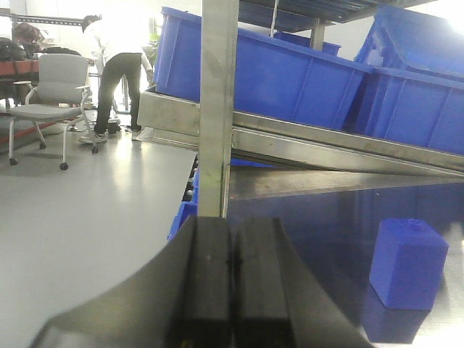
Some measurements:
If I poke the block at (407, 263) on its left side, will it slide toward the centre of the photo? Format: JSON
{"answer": "no"}

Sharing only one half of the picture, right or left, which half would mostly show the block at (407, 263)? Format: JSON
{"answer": "right"}

